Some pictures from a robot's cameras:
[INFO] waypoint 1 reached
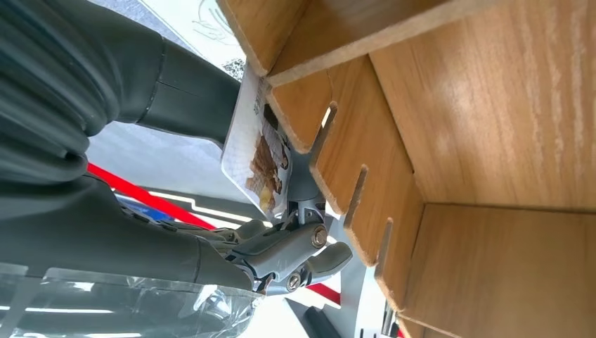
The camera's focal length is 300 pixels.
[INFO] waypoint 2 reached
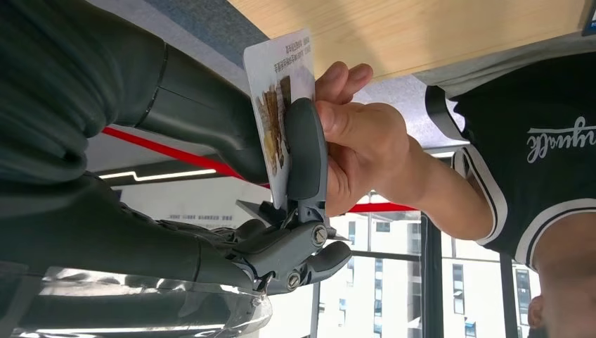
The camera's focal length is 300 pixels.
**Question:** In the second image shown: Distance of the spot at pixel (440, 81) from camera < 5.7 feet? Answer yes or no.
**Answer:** yes

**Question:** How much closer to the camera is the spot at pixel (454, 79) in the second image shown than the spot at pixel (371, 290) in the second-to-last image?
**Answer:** 1.5 feet

